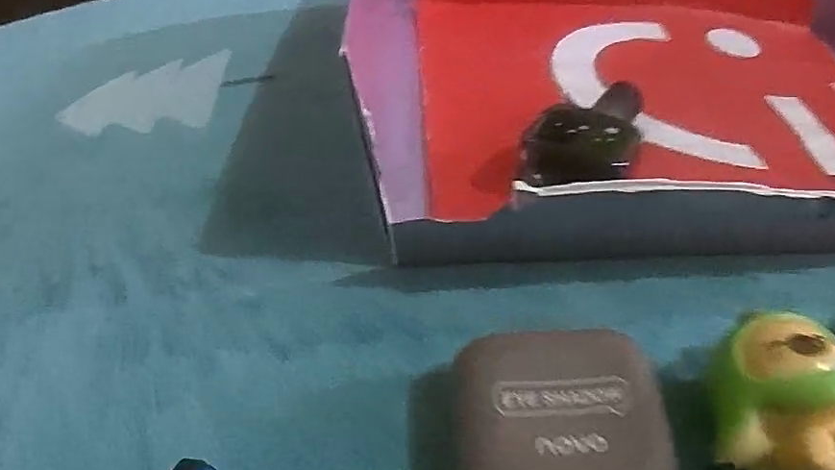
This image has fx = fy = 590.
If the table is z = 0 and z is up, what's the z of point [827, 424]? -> 3.0 centimeters
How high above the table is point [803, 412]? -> 2.9 centimeters
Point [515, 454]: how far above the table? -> 1.7 centimeters
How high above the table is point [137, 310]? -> 0.0 centimeters
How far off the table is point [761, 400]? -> 2.6 centimeters
